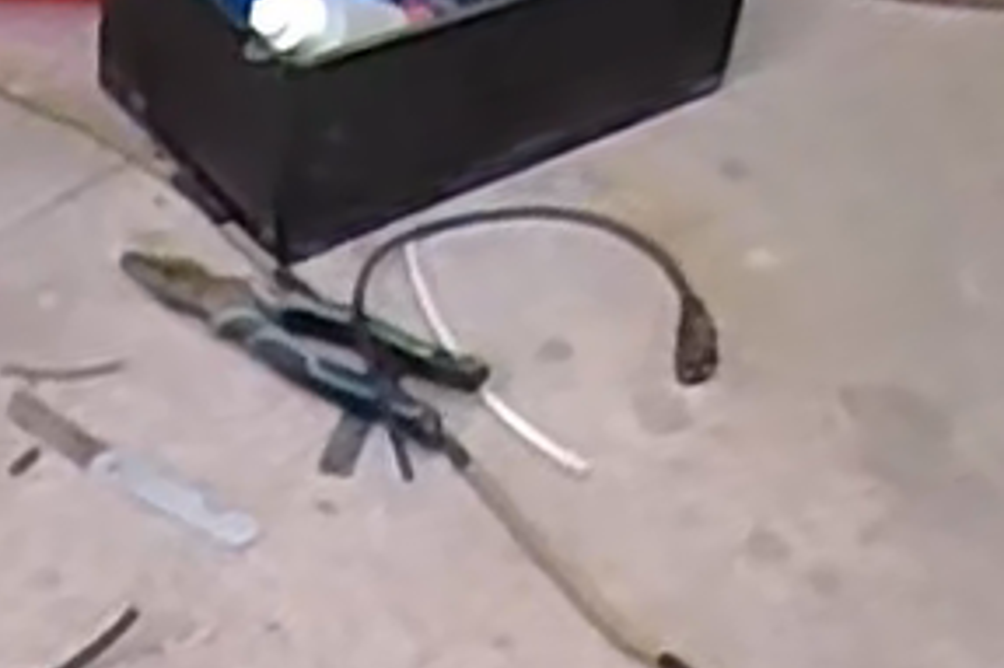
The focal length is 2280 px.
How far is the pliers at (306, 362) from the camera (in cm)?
113.8
